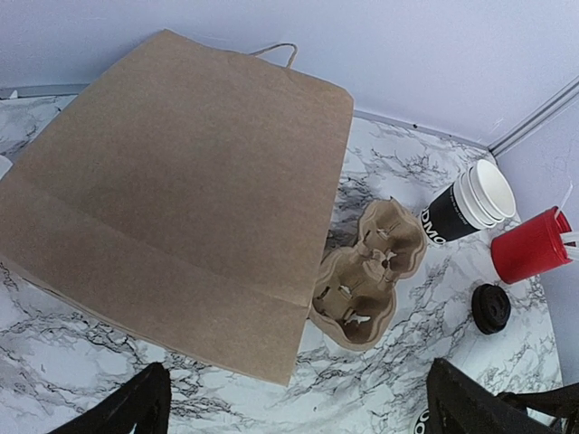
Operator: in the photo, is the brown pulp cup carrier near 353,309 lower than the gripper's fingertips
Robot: No
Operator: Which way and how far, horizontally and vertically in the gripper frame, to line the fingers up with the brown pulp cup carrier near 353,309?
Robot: Right: 0.069 m, then down: 0.156 m
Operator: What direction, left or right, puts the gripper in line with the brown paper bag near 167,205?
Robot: Left
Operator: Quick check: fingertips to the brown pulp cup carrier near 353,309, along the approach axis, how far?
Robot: 0.217 m
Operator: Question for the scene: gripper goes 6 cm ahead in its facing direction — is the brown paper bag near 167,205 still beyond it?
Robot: Yes
